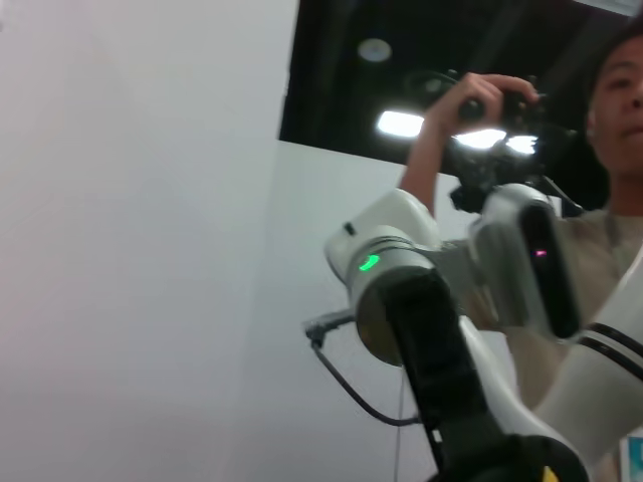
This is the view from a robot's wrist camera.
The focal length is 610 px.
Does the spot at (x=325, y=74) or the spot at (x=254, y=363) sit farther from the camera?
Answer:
The spot at (x=325, y=74).
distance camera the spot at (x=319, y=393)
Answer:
~1.35 metres.
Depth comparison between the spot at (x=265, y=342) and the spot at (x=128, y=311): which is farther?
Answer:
The spot at (x=265, y=342).
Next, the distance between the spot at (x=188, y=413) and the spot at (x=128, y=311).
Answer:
~0.15 metres.
